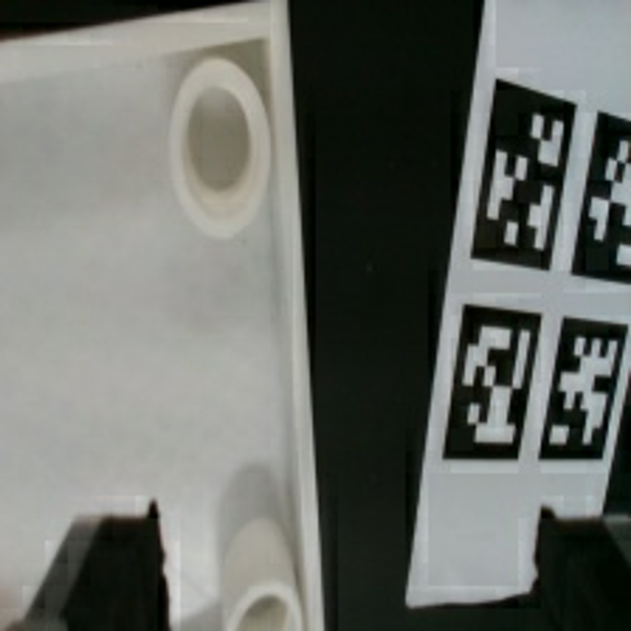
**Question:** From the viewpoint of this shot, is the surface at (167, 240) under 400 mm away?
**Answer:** yes

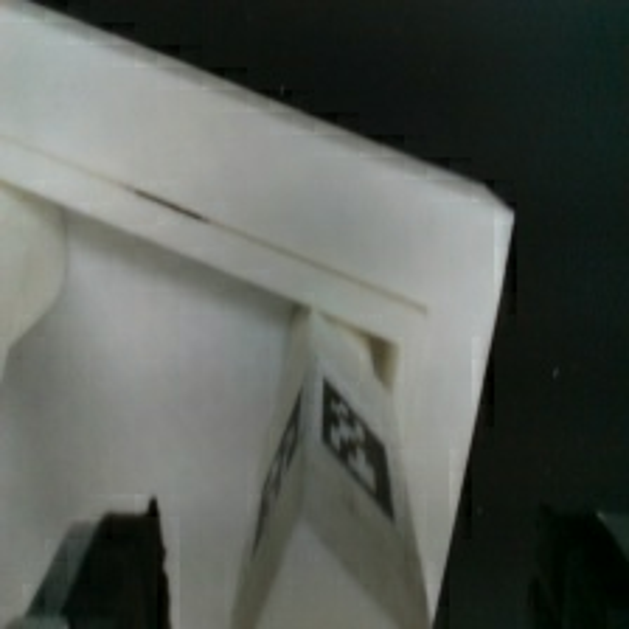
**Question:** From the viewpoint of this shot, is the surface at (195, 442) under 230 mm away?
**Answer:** yes

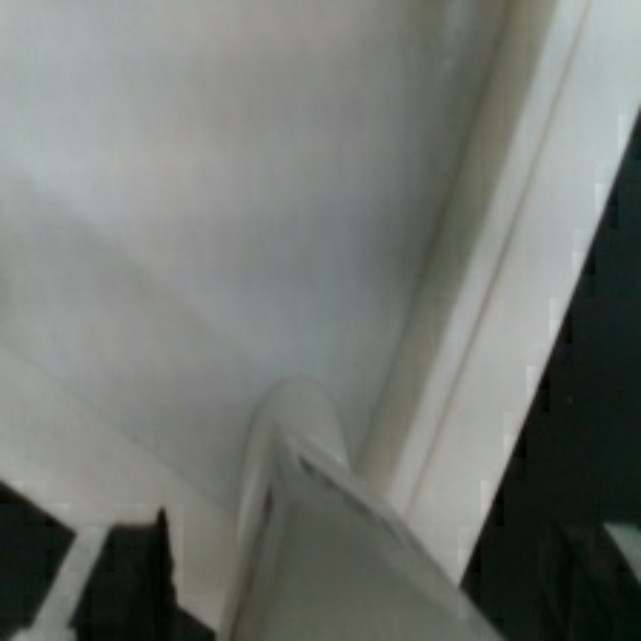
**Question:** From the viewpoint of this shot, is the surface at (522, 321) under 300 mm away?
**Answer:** yes

